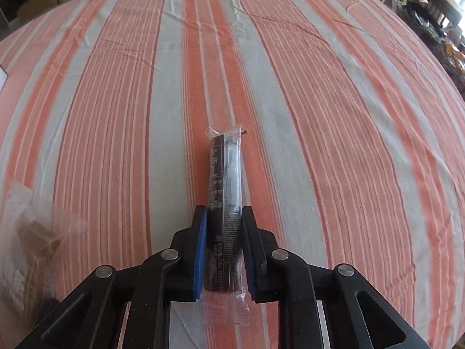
<question>Is it the dark stick pack or the striped cloth that's closer to the camera?
(1) the dark stick pack
(2) the striped cloth</question>
<answer>1</answer>
<question>gripper aperture needed for the dark stick pack in mm?</question>
<answer>17 mm</answer>
<question>Any idea how far the dark stick pack at [224, 201] is from the striped cloth at [329, 99]?
(1) 129 mm
(2) 83 mm</question>
<answer>1</answer>
